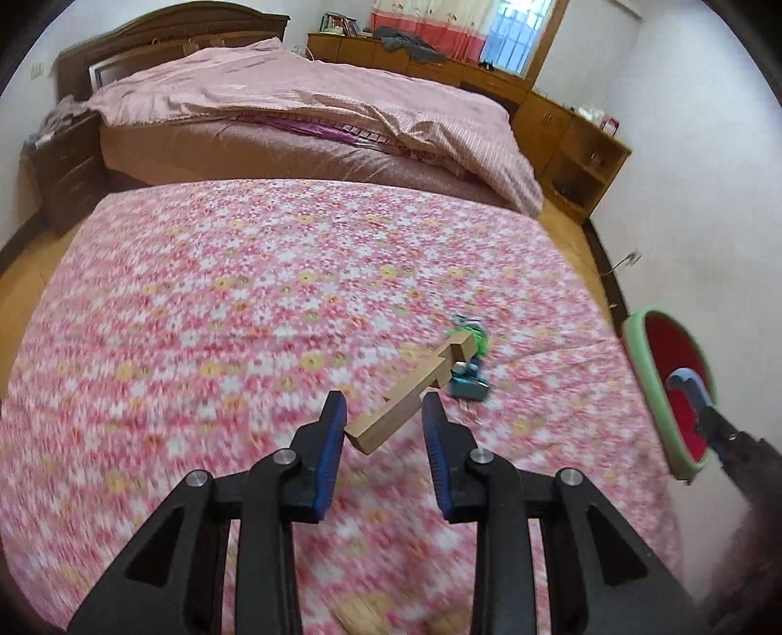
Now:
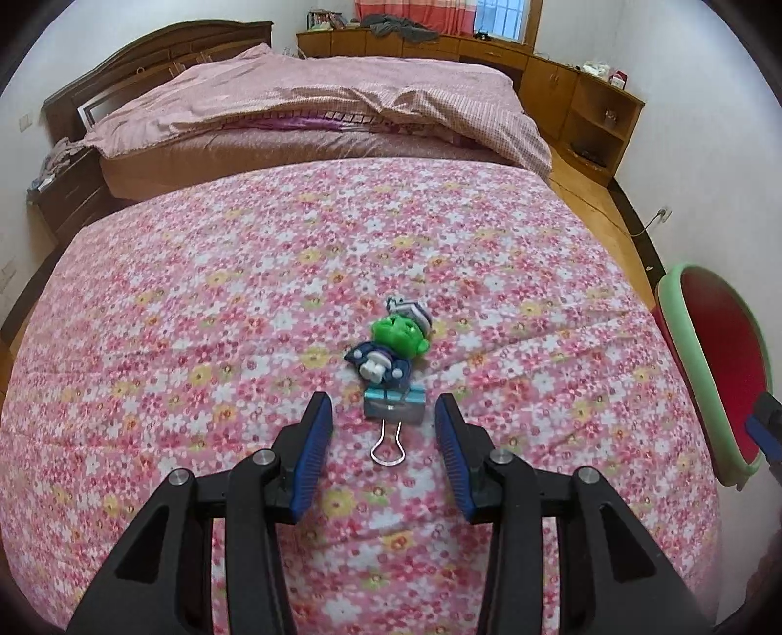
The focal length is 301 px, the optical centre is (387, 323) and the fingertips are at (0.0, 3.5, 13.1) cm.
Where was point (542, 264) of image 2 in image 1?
[548, 300]
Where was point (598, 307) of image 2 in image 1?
[584, 336]
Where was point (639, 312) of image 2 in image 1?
[611, 342]
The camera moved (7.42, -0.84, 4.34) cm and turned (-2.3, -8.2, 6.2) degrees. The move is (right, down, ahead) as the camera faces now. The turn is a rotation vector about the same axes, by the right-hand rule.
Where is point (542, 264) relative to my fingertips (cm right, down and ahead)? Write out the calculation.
Same point in image 1: (548, 300)
Lens distortion: too large to triangulate
Depth by eye ≈ 18.5 cm
Right of the camera ≈ 10.7 cm
Down from the camera ≈ -4.1 cm
From the fingertips = (right, down, depth) - fingertips = (10.7, -4.1, 18.5) - (0.0, 3.5, 13.1) = (10.7, -7.6, 5.4) cm
If I closed now, would that point be between the fingertips? no
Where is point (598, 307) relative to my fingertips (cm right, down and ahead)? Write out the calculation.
Same point in image 1: (584, 336)
Lens distortion: too large to triangulate
Depth by eye ≈ 16.3 cm
Right of the camera ≈ 14.0 cm
Down from the camera ≈ -1.0 cm
From the fingertips = (right, down, depth) - fingertips = (14.0, -1.0, 16.3) - (0.0, 3.5, 13.1) = (14.0, -4.5, 3.2) cm
If I closed now, would that point be between the fingertips? no
